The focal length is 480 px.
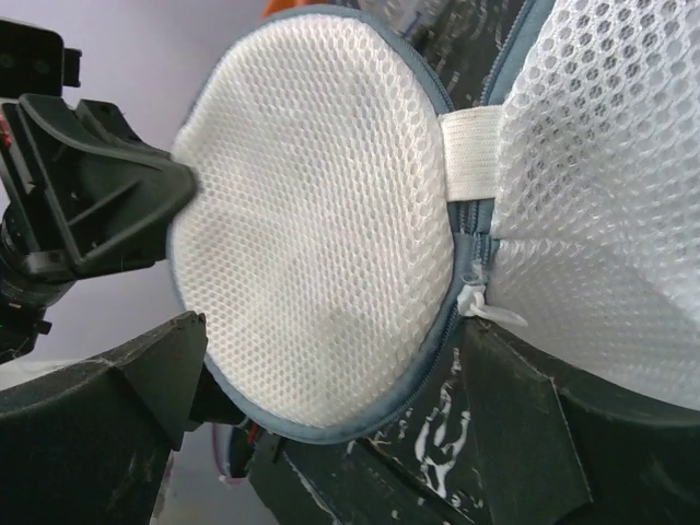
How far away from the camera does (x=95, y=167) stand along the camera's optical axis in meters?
0.249

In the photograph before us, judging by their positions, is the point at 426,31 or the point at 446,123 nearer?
the point at 446,123

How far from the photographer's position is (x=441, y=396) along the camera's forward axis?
33.2 centimetres

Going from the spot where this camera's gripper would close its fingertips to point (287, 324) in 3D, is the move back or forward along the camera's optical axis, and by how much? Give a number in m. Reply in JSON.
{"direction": "forward", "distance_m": 0.042}

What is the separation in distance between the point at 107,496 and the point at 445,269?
10.0 cm

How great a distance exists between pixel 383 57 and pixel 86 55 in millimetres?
739

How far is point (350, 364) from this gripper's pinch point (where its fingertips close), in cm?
2.5

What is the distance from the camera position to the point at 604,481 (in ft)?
0.209

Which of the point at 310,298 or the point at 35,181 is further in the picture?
the point at 35,181

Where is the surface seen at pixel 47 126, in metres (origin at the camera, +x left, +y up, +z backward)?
(0.155, 0.070, -0.242)

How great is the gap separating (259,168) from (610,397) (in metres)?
0.154

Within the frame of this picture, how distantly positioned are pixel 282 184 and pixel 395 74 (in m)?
0.066

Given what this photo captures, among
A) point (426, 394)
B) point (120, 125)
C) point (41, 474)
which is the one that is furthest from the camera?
point (426, 394)

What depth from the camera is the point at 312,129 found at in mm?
170

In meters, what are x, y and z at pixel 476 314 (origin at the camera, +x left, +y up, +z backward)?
(-0.037, -0.015, -0.139)

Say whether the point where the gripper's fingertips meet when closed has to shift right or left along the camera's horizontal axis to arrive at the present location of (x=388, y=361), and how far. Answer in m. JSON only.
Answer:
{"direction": "right", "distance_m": 0.019}

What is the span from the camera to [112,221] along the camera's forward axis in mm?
247

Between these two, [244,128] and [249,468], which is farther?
[249,468]

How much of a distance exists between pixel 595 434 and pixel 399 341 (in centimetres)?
8.7

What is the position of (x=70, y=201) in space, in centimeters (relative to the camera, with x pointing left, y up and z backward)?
(14.6, 3.2, -24.8)

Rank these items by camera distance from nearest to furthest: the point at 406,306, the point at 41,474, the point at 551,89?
the point at 41,474, the point at 551,89, the point at 406,306

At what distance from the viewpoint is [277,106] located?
179 millimetres

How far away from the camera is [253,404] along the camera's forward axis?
0.199 m

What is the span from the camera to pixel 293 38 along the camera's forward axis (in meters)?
0.167

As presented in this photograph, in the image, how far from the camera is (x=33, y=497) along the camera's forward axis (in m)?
0.068

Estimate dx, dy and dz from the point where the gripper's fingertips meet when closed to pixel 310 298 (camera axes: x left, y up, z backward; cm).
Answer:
(0.9, 0.6, -3.3)

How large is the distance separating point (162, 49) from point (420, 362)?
785mm
